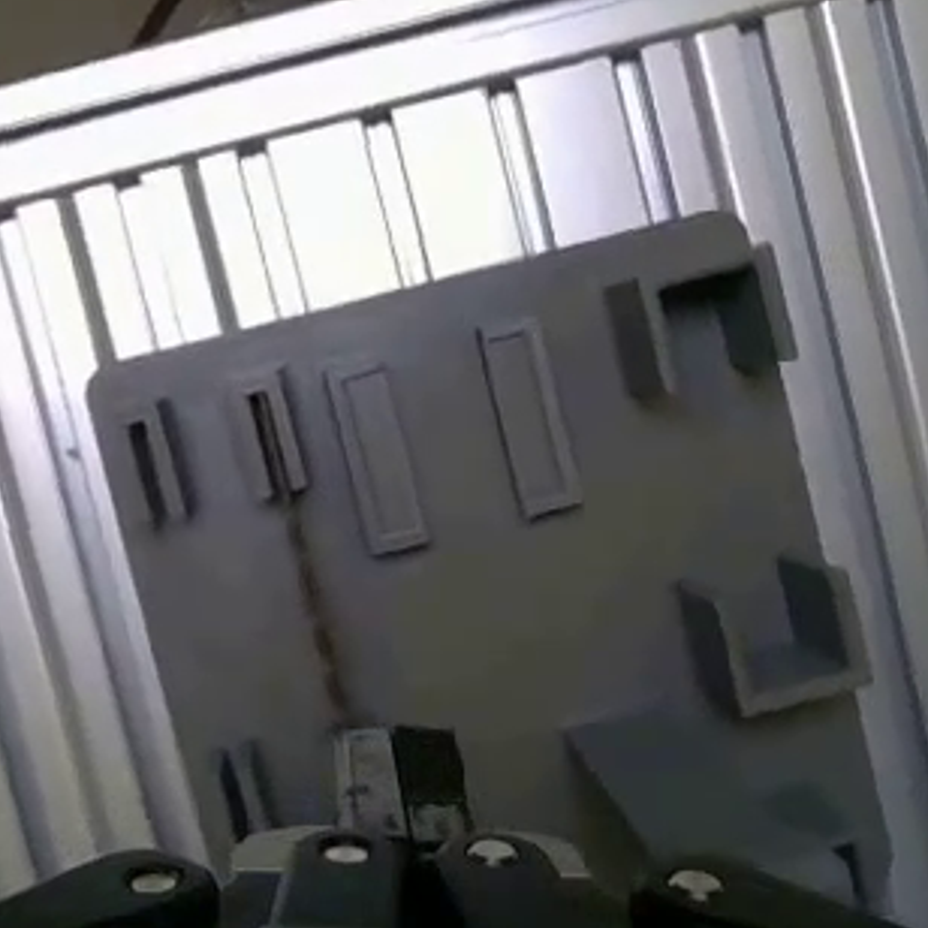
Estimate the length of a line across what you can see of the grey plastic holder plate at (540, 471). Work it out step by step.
Real span ≈ 20.4 cm
Edge pixels: (170, 701), (818, 547)
Span in the image = √((818 - 170)² + (701 - 547)²) = 666 px
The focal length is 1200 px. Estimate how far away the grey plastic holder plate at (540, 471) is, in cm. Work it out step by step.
Distance = focal length × real span / span in the image = 1200 × 20.4 / 666 = 36.8 cm
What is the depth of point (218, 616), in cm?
36.3
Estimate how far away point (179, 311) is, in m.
0.37
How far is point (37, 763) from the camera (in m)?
0.38
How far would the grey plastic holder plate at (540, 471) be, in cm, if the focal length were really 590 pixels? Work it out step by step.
Distance = focal length × real span / span in the image = 590 × 20.4 / 666 = 18.1 cm
